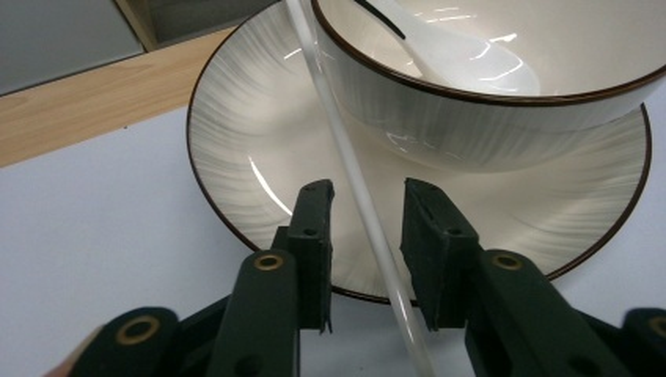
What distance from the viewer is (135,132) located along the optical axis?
182 mm

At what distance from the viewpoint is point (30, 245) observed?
150 millimetres

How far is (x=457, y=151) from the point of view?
0.321 ft

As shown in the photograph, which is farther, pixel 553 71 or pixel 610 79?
pixel 553 71

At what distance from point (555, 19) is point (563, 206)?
7.4cm

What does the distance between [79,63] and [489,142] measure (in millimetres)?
1387

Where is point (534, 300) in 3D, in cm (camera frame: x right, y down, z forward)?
(3.4, 1.9, 5.8)

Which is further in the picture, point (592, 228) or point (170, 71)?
point (170, 71)

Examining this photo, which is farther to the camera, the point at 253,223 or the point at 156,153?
the point at 156,153

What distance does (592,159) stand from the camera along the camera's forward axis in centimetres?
12.6

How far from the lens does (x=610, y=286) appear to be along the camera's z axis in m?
0.123

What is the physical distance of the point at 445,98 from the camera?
0.083m

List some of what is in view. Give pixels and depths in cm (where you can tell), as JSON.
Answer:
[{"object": "thin white stick", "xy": [357, 178]}, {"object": "bowl", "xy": [503, 101], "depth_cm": 7.9}, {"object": "spoon", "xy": [462, 60], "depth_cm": 13.8}]

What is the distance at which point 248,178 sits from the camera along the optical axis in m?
0.143

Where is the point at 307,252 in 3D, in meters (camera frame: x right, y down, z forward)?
(-0.006, 0.013, 0.073)

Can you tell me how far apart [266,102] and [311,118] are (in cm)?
2.4

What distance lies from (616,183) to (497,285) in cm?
8.7

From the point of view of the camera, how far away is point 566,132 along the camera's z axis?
8.8 cm
